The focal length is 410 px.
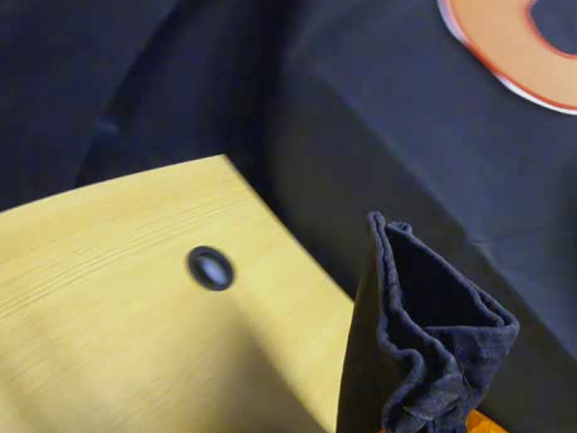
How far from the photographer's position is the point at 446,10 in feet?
1.290

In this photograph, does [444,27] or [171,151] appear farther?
[171,151]

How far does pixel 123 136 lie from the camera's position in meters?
0.684

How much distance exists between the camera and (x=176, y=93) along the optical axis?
627 millimetres

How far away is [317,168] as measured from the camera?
0.521m

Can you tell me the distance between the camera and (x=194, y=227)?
458 millimetres

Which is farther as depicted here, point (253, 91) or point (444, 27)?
point (253, 91)

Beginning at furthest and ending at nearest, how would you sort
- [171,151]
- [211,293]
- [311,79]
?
[171,151] → [311,79] → [211,293]

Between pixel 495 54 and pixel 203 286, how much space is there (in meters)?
0.421

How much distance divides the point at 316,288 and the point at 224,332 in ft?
0.552

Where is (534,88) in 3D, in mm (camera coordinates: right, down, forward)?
(253, -170, 361)

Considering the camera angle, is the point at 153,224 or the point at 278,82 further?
the point at 278,82

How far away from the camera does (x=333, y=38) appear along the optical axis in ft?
1.533

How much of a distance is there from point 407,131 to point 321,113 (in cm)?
11.7

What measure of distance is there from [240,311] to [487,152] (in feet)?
1.086

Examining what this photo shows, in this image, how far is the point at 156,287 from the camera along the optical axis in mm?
369

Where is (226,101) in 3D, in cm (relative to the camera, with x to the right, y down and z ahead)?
(-10.6, -19.6, 59.9)

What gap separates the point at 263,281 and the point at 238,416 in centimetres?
18.7

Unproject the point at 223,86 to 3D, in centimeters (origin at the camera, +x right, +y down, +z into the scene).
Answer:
(-11.6, -22.3, 59.6)

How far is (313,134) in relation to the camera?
51.1cm

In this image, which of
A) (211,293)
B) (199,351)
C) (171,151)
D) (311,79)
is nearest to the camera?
(199,351)

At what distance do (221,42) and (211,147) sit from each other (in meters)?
0.186

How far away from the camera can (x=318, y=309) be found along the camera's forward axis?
0.484 metres
